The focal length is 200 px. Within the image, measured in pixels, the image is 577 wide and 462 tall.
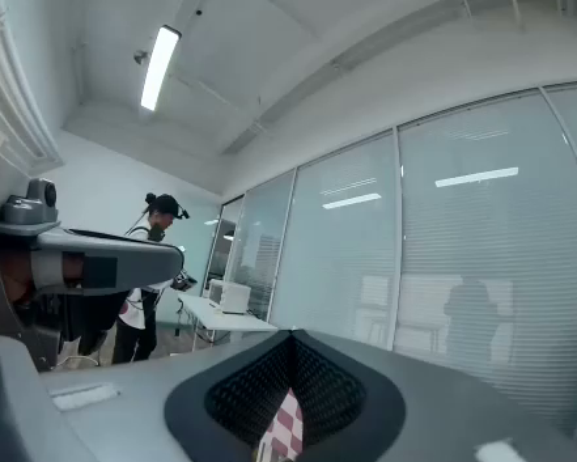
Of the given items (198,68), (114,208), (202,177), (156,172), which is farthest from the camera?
(202,177)

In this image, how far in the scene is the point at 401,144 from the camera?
47.18 inches

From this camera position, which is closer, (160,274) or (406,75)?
(160,274)

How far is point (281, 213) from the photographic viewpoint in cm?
198.6

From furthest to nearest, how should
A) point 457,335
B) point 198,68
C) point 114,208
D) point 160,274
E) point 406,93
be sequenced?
point 114,208, point 198,68, point 406,93, point 457,335, point 160,274

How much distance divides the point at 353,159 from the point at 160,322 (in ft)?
10.986

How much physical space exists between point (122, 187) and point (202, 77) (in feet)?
6.474

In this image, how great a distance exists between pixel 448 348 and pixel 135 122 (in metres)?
4.543

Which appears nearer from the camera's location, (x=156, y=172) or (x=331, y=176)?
(x=331, y=176)

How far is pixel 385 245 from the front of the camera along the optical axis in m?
1.099

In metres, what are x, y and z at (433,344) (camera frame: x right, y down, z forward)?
(0.694, 0.546, 0.732)

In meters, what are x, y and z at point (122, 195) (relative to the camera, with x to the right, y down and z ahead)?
(-2.533, -0.552, 2.525)

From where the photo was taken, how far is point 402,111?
1240 mm

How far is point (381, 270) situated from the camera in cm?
106.9

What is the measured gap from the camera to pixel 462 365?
59.6 centimetres

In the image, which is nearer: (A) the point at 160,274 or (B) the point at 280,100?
(A) the point at 160,274

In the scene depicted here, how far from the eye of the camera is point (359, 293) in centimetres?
113.1

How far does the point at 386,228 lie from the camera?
112.3cm

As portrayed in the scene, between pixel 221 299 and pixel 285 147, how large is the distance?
1.862m

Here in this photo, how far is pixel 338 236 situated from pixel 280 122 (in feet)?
7.090

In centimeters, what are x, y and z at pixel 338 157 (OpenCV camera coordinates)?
(42.4, -63.6, 162.7)

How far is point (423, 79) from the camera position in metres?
1.145

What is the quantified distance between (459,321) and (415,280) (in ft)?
0.989
